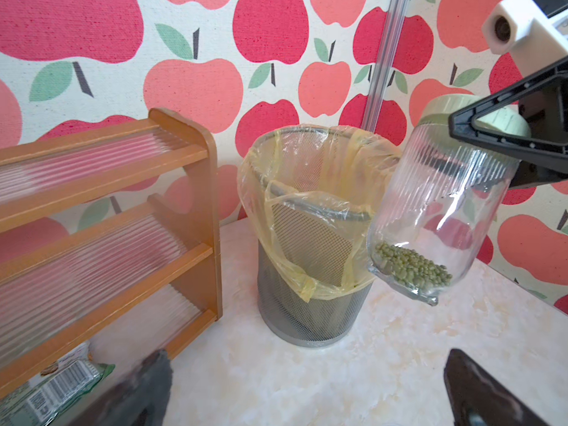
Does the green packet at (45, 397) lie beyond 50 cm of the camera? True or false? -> false
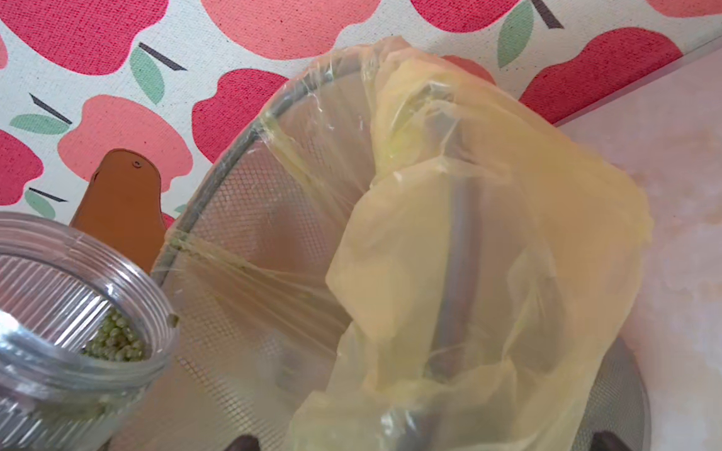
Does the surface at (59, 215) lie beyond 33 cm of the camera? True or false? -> true
